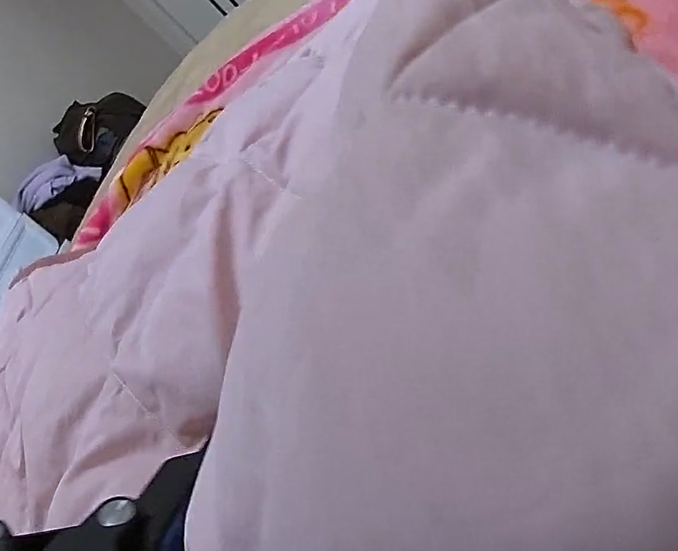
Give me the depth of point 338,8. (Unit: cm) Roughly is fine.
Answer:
56 cm.
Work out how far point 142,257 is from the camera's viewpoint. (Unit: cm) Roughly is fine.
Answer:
16 cm.
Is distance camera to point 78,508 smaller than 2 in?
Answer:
No.
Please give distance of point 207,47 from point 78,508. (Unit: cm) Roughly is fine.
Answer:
142 cm.
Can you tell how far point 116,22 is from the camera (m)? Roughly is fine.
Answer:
2.84 m.
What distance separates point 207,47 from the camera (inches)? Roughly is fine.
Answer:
52 in.
